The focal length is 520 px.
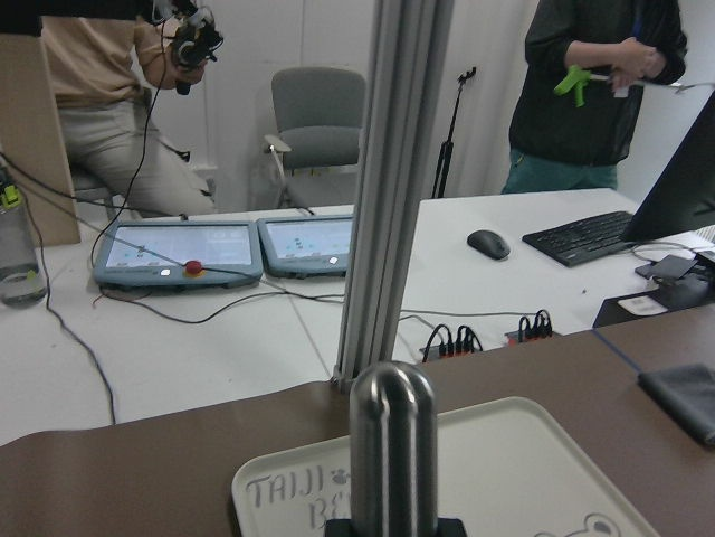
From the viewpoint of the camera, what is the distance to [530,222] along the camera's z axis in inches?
55.07

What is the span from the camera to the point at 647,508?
549mm

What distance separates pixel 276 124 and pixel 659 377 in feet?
6.339

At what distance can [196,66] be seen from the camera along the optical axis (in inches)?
43.99

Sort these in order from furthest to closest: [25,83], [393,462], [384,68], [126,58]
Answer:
[126,58] > [25,83] > [384,68] > [393,462]

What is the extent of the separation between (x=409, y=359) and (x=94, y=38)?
120.8 centimetres

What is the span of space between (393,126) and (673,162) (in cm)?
68.4

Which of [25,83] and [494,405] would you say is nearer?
[494,405]

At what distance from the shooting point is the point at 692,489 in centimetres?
57.8

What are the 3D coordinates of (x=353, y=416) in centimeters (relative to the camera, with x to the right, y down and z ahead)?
(-0.1, 4.0, 14.3)

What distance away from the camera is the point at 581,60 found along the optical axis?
1487mm

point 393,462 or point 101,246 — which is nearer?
point 393,462

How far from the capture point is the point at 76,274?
962mm

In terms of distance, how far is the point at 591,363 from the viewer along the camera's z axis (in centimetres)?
74.5

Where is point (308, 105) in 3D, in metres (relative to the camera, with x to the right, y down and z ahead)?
(-0.218, -0.736, 2.308)

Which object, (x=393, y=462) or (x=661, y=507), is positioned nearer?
(x=393, y=462)

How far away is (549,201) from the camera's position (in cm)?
153.4

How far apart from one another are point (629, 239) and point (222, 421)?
859 mm

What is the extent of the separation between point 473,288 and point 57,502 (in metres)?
0.813

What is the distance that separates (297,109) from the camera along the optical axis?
2.293 m

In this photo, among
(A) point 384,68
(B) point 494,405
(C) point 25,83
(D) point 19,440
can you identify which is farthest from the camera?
(C) point 25,83

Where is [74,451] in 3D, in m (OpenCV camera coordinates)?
(-0.287, 0.181, 0.523)

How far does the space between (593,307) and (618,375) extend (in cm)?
36.3
